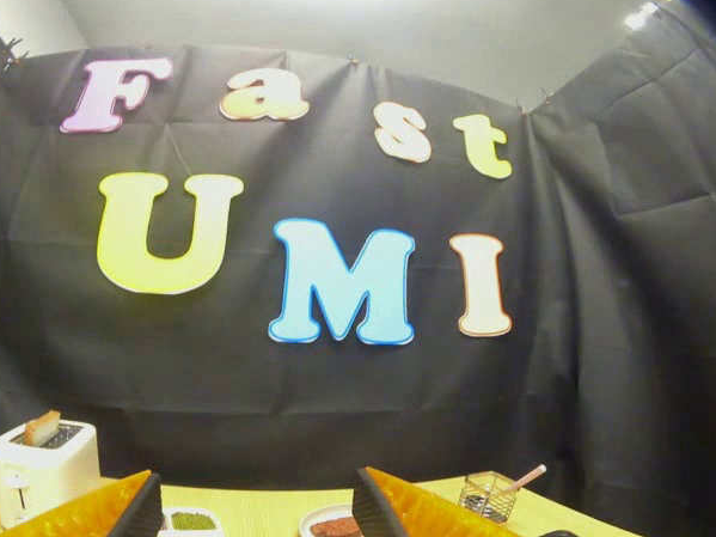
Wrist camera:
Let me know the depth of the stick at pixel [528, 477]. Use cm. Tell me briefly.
47.6 cm or so.
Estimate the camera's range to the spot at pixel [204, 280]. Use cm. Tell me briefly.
I'd estimate 72.9 cm.
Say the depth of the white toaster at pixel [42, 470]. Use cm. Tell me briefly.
Its depth is about 27.6 cm.
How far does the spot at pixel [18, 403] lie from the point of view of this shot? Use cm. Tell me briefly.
That's 51.4 cm.
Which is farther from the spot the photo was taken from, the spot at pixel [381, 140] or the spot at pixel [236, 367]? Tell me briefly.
It's the spot at pixel [381, 140].
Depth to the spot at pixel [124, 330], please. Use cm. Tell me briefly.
64.4 cm.
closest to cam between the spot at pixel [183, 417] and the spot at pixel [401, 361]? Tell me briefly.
The spot at pixel [183, 417] is the nearer one.
